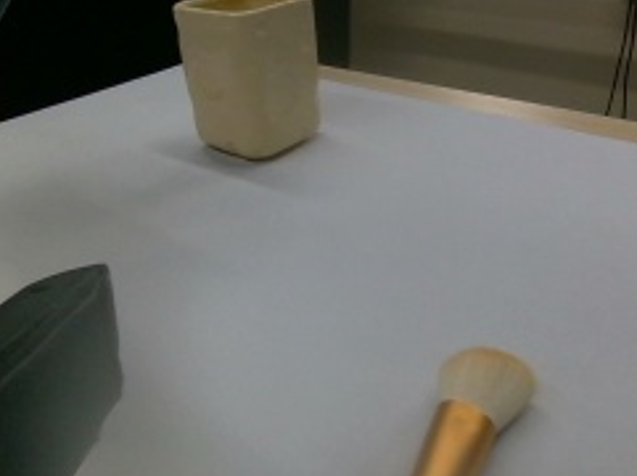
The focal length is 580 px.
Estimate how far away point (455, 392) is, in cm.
21.4
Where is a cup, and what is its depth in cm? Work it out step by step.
Position in the image: (249, 70)
Opposite edges: (187, 84), (318, 62)
Span in the image = √((318 − 187)² + (84 − 62)²) = 133 px
True span ≈ 9.8 cm
Depth = focal length × true span / span in the image = 580 × 9.8 / 133 = 42.7 cm
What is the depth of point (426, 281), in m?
0.30
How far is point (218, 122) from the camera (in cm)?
43.4
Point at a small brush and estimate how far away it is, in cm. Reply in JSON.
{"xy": [461, 450], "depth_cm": 19.5}
